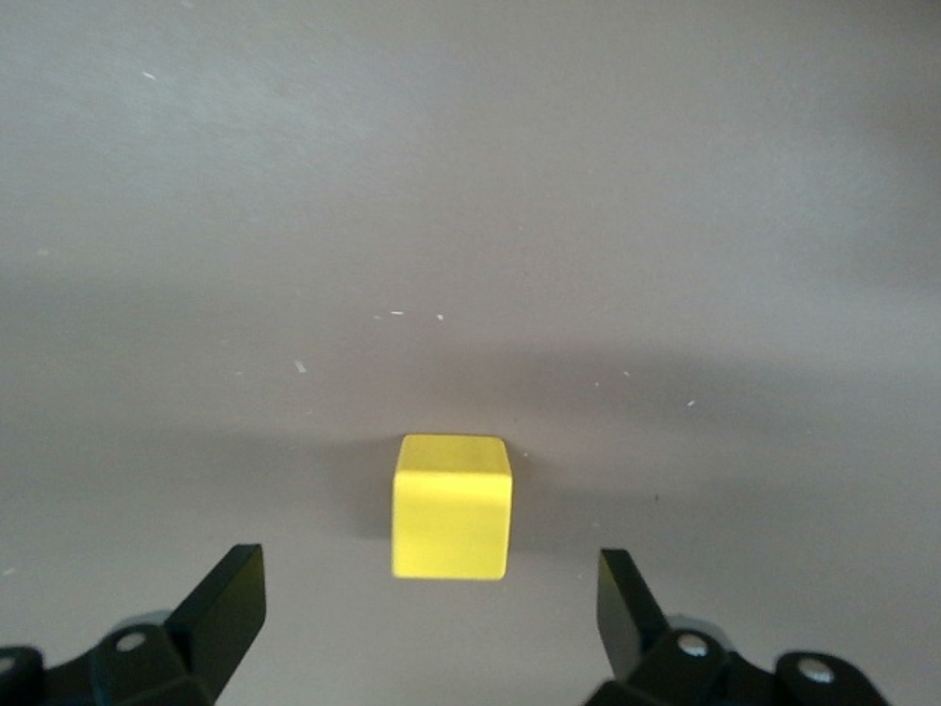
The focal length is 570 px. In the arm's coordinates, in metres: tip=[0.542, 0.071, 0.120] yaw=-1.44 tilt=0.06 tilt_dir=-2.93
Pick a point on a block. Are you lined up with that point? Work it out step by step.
Block: pixel (450, 505)
Where the gripper would land: (446, 459)
Gap right in the image ≈ 0.002 m
Gap up in the image ≈ -0.016 m
Image right, in the arm's axes = (cos(yaw), sin(yaw)) = (cos(-1.44), sin(-1.44)) = (0.130, -0.991)
Image up, in the arm's axes = (-sin(yaw), cos(yaw)) = (0.991, 0.130)
Move = gap right × image right + gap up × image up = 0.002 × (0.130, -0.991) + (-0.016) × (0.991, 0.130) = (-0.016, -0.004) m
Goal = tip + move = (0.542, 0.071) + (-0.016, -0.004) = (0.526, 0.067) m
Length of the move = √((-0.016)² + (-0.004)²) = 0.016 m
Lined up (within 0.02 m)? 0.016 < 0.02, so yes
